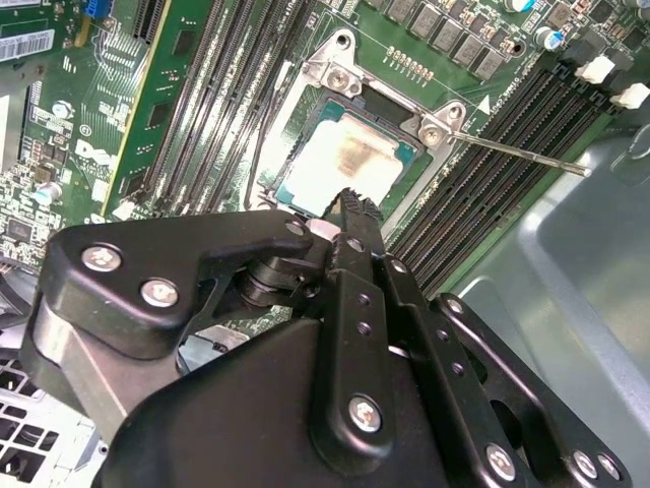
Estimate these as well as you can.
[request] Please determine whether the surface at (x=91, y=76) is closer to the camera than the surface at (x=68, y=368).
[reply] No
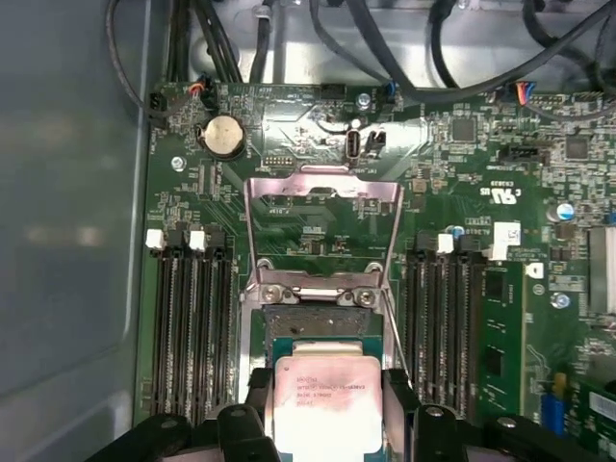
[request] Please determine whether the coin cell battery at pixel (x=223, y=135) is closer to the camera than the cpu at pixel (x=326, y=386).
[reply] No
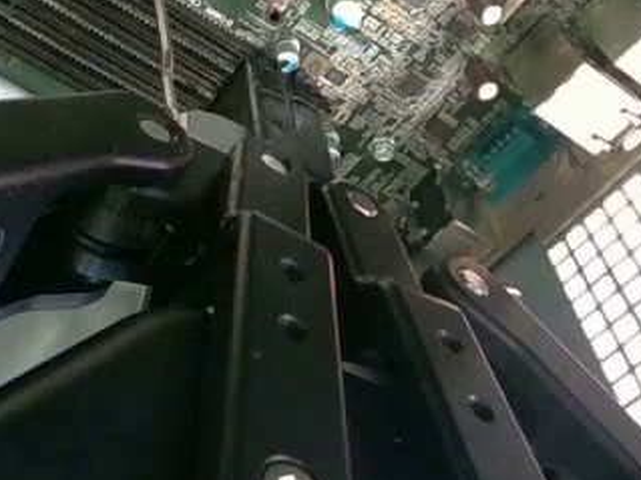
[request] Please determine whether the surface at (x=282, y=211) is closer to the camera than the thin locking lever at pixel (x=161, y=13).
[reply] Yes
